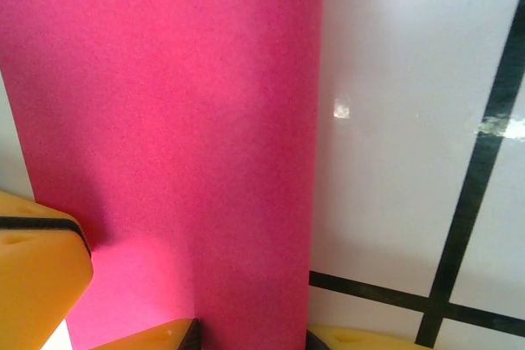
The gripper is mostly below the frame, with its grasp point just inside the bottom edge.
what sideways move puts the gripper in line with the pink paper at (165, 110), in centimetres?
1.9 cm left
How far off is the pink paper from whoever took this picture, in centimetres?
7.1 cm
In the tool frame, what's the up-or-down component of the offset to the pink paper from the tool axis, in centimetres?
5.9 cm up
